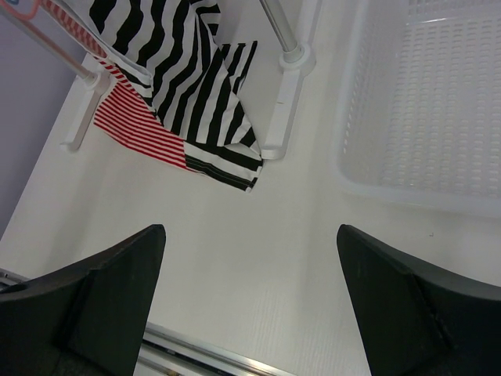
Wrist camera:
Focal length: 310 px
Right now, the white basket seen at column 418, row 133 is 342 millimeters from the gripper tips.
